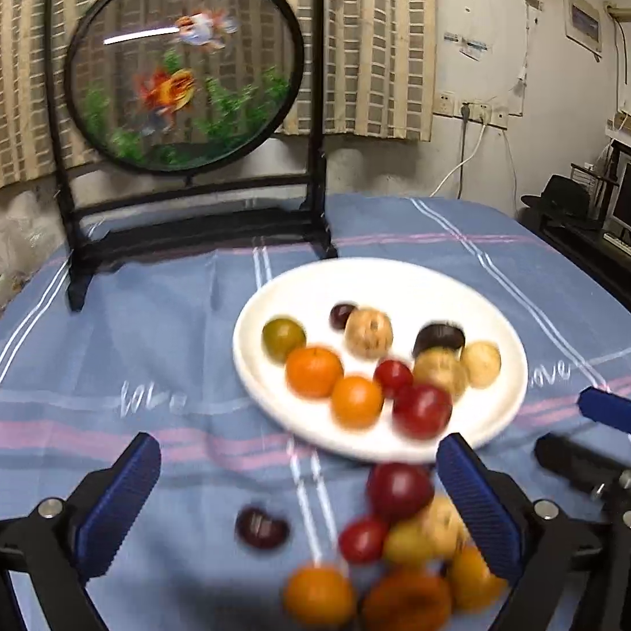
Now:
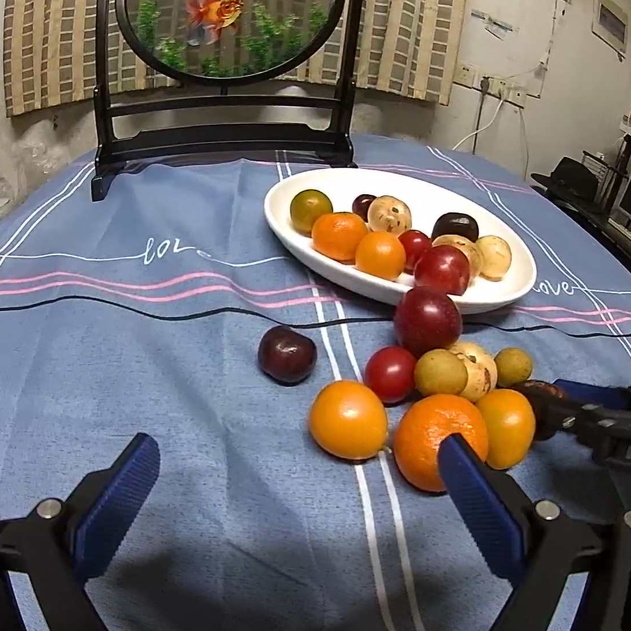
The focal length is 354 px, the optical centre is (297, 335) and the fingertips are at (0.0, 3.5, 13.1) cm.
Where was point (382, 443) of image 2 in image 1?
[351, 614]
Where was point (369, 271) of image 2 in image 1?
[344, 424]
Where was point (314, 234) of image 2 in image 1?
[287, 373]
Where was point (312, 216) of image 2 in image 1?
[284, 349]
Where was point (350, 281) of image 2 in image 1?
[325, 441]
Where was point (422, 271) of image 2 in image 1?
[400, 411]
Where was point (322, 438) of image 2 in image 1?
[295, 614]
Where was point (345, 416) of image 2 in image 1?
[315, 599]
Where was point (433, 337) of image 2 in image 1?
[404, 509]
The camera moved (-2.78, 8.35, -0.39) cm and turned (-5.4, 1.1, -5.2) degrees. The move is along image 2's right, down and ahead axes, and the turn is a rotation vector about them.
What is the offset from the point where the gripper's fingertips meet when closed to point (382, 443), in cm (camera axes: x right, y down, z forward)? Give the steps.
Match in image 1: (351, 614)
Lens distortion: too large to triangulate
Depth ≈ 15.5 cm
Right of the camera ≈ 3.9 cm
Down from the camera ≈ 5.0 cm
From the fingertips = (right, down, depth) - fingertips = (3.9, 5.0, 15.5) - (0.0, 3.5, 13.1) = (3.9, 1.5, 2.4) cm
If I closed now, would that point be between the fingertips? no
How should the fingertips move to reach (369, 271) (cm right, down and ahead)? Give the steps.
Match in image 1: (344, 424)
Lens distortion: small
Corrected for the turn = (344, 424) rotated by (5.4, -1.1, 5.2) degrees = (330, 393)
Disparity in y = 393 - 271 = 122 px
Pixels from centre = 393 - 335 = 58 px
Depth = (focal length · move down - pixels from centre · move ahead) / disparity = (354 · 8.35 - 58 · (-0.39)) / 122 = (2955.9 - (-22.62)) / 122 = 2978.52 / 122 = 24.4 cm
Right of the camera ≈ 5.1 cm
Down from the camera ≈ -4.5 cm
From the fingertips = (right, down, depth) - fingertips = (5.1, -4.5, 24.4) - (0.0, 3.5, 13.1) = (5.1, -8.0, 11.3) cm
If I closed now, would that point be between the fingertips? no
